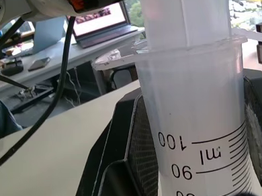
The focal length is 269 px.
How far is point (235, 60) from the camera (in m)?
0.077
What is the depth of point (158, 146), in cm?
8.4
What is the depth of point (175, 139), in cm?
7.9
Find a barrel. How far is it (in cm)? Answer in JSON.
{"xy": [194, 110], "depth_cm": 7.6}
